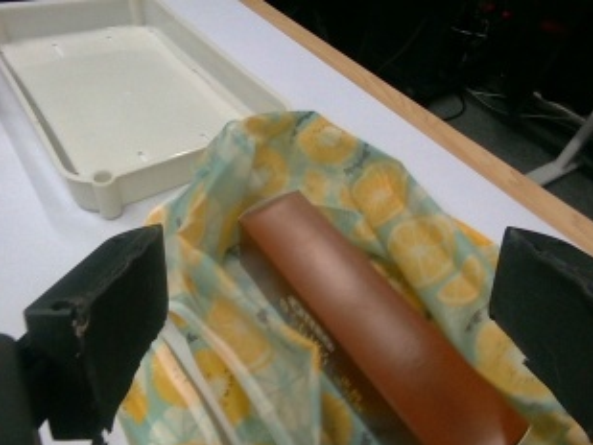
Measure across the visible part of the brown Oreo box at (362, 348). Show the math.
True size ≈ 6.3 cm
Edge pixels: (331, 379), (408, 304)
Size in the image = √((408 - 331)² + (379 - 304)²) = 107 px
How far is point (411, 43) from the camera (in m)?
1.62
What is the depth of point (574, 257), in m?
0.08
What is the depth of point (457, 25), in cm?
165.4
